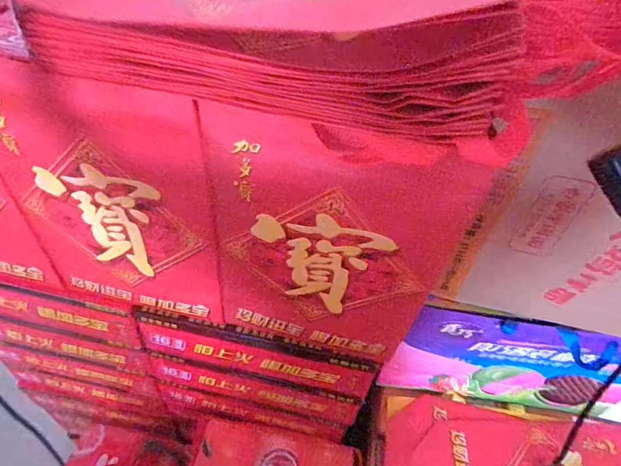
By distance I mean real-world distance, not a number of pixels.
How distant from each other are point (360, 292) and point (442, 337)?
257 mm

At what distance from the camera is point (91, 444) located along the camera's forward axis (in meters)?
1.10

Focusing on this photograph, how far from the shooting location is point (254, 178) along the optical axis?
427 mm

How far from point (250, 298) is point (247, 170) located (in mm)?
244

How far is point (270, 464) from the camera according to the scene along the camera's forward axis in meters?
0.84

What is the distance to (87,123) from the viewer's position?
428 mm

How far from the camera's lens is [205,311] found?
638 mm

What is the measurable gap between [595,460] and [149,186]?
978 mm

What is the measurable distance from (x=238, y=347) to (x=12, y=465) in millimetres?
1463

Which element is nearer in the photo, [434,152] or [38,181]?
[434,152]

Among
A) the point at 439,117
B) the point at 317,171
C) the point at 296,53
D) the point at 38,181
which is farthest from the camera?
the point at 38,181

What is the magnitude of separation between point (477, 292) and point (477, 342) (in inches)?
4.70

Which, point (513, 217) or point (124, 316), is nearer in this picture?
point (513, 217)

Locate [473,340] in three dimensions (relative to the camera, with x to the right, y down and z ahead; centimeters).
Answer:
(28.2, 18.4, 70.2)

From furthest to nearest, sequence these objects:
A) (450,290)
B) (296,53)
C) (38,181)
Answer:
1. (450,290)
2. (38,181)
3. (296,53)

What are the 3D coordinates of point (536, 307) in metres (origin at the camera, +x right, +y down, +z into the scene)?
(0.344, 0.114, 0.618)

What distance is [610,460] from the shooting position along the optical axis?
0.83m

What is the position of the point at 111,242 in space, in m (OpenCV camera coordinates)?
(-0.273, 0.013, 0.561)

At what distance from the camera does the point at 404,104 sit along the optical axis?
1.077 ft

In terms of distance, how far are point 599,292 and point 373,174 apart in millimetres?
400

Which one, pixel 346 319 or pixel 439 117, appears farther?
pixel 346 319

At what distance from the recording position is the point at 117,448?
1095mm

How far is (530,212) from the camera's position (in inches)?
19.77
